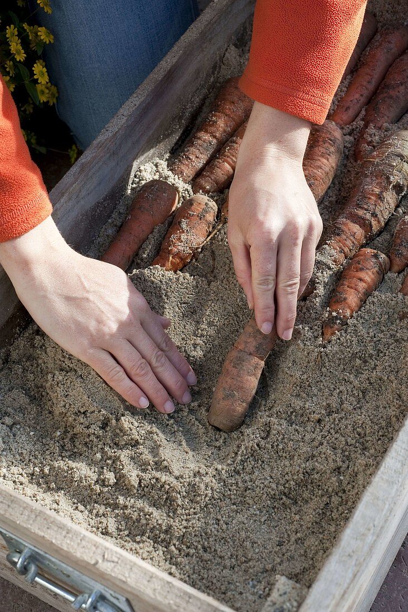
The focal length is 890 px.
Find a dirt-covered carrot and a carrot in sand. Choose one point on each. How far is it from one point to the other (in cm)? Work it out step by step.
Dirt-covered carrot: pixel (239, 378), depth ≈ 76.0 cm
Carrot in sand: pixel (213, 131), depth ≈ 93.6 cm
Gap in the image plane ≈ 24.6 cm
Depth gap = 93.6 - 76.0 = 17.6 cm
Straight-line distance = √(gap in the image plane² + depth gap²) = √(24.6² + 17.6²) = 30.2 cm
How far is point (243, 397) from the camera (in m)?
0.755
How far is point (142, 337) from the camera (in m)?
0.759
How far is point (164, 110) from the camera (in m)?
0.920
